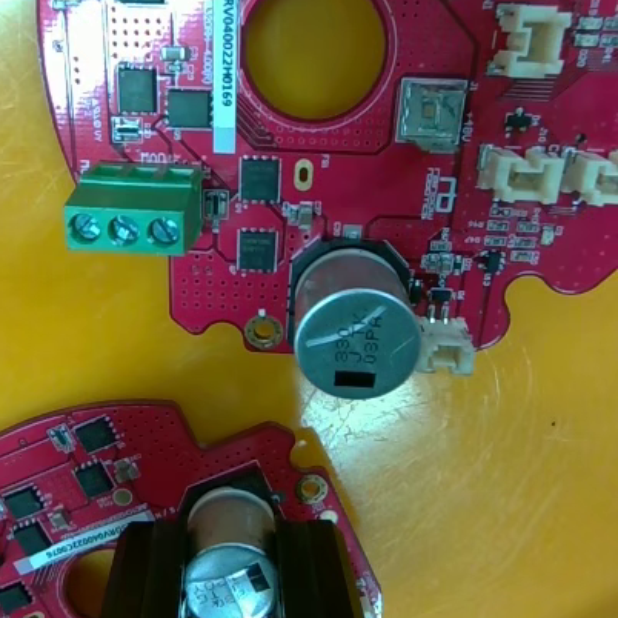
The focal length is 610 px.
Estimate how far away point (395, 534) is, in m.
0.123
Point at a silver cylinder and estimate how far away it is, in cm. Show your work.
Location: (349, 322)
Endpoints: (357, 249), (357, 398)
Size in pixels = 398 − 249 = 149 px
Real size ≈ 2.0 cm
Distance from the camera = focal length × real size / size in pixels = 610 × 2.0 / 149 = 8.2 cm
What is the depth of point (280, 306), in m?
0.093
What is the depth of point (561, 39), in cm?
6.8
